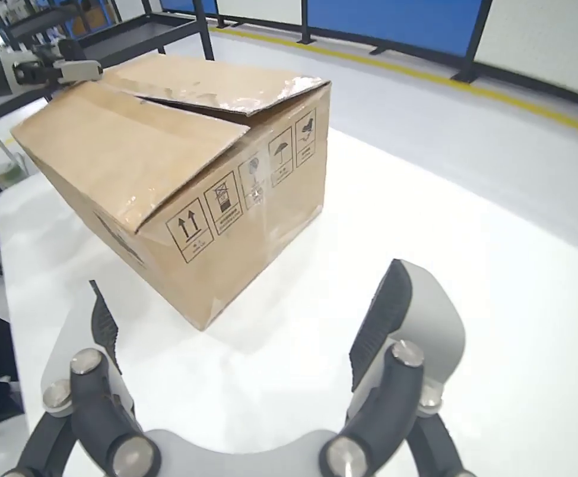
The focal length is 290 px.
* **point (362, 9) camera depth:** 227.2 centimeters
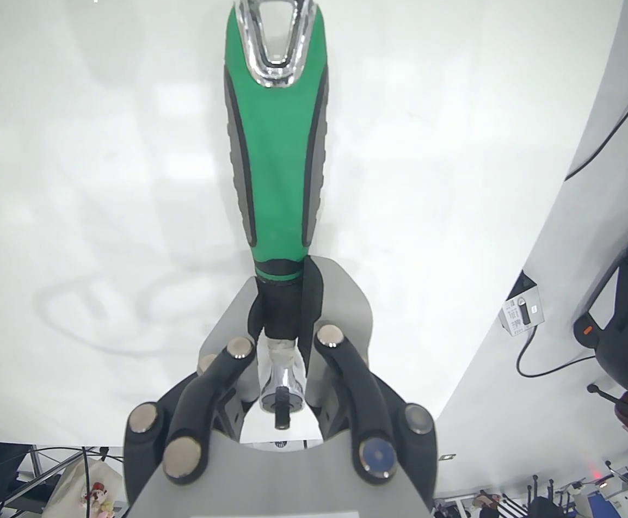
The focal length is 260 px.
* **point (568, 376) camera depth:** 136.7 centimeters
